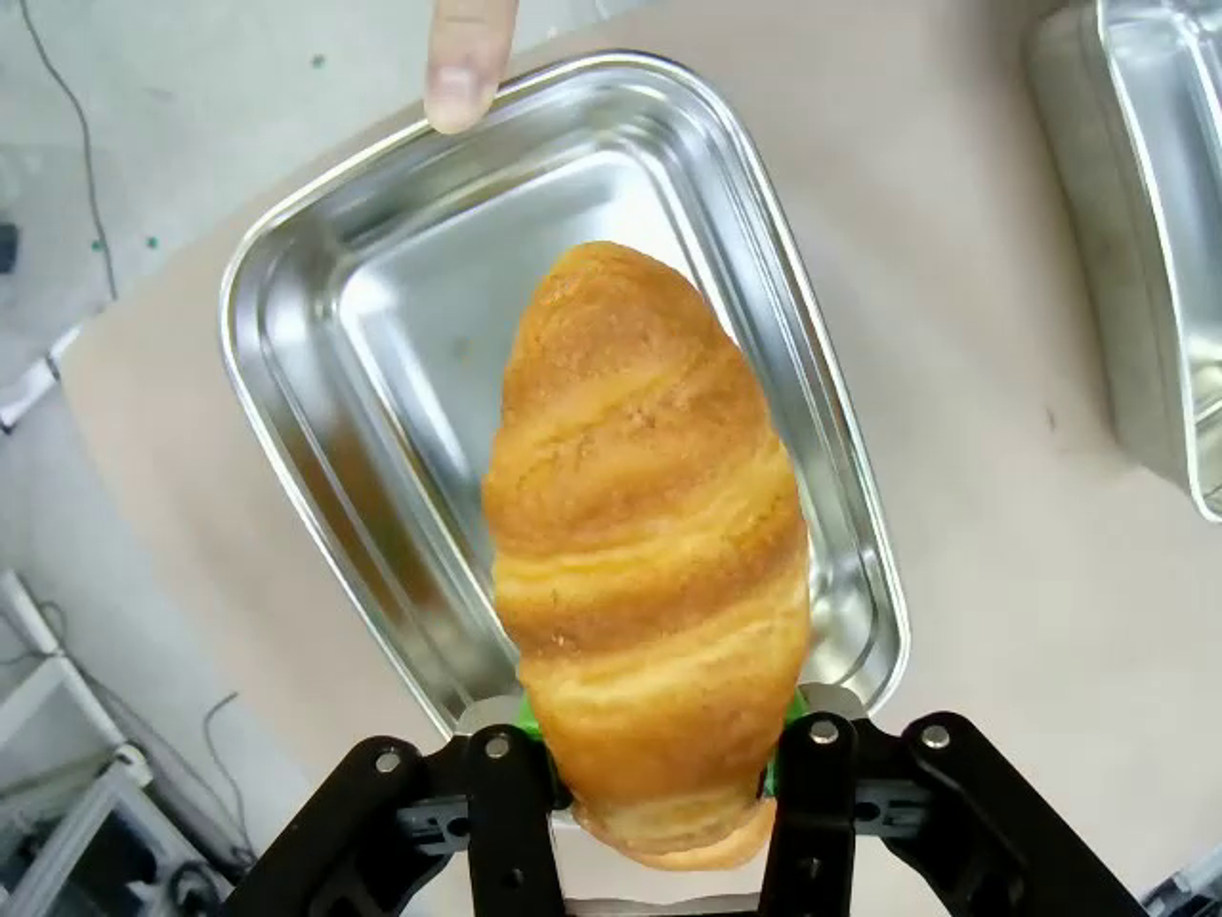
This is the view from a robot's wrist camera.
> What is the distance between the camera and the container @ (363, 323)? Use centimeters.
19.2 cm.
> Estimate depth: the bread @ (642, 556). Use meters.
0.099 m.
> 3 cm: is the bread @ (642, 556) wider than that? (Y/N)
Y.
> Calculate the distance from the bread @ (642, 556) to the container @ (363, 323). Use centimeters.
13.3 cm.
